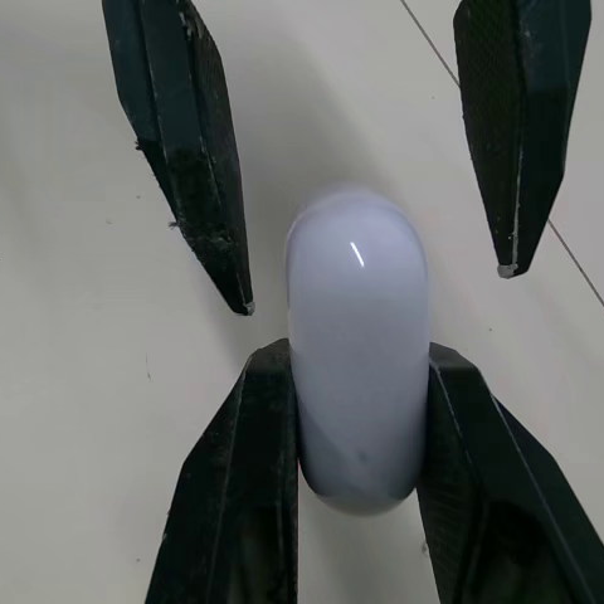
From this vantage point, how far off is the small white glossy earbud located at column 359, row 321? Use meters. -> 0.068
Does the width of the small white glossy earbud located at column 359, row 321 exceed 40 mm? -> No.
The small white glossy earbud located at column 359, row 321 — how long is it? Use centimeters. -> 5.0
